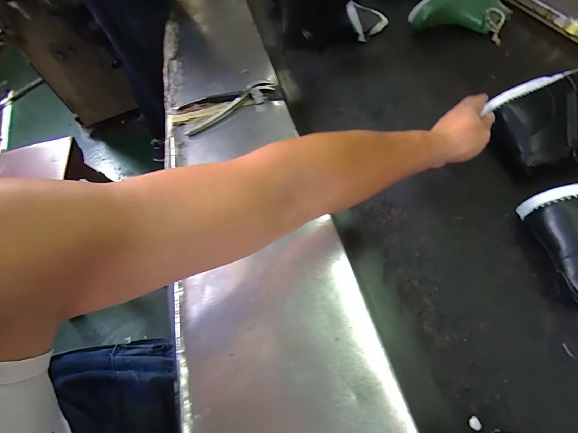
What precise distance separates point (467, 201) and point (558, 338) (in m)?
0.21

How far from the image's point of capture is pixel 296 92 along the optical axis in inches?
24.99

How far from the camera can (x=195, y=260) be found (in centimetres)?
21.4

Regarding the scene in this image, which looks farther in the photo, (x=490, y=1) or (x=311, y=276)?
(x=490, y=1)

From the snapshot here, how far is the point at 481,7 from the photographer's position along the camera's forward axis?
0.65m

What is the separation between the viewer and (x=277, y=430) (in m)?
0.27

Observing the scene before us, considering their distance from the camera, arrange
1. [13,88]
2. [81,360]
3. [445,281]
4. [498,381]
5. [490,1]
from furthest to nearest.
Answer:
[13,88] > [490,1] > [81,360] > [445,281] > [498,381]

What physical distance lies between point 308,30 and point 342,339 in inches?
23.77

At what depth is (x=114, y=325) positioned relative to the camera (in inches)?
39.41

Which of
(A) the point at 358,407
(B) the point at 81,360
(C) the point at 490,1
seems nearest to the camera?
(A) the point at 358,407

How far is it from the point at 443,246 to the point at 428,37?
572 mm

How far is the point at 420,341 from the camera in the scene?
1.116 ft

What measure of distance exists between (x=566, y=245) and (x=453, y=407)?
243 millimetres

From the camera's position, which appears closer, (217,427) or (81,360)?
(217,427)

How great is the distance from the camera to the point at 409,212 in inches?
17.31

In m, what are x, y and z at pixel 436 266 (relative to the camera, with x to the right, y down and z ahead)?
(0.212, 0.072, 0.393)

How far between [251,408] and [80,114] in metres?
1.71

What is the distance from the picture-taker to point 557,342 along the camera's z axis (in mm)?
329

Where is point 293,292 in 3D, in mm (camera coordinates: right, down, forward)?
(5, 96, 343)

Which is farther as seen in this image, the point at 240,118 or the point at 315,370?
the point at 240,118

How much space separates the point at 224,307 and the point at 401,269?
0.823ft

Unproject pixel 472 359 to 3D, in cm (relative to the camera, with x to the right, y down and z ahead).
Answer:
(21.8, 17.0, 32.6)

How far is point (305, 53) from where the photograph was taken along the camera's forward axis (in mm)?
637
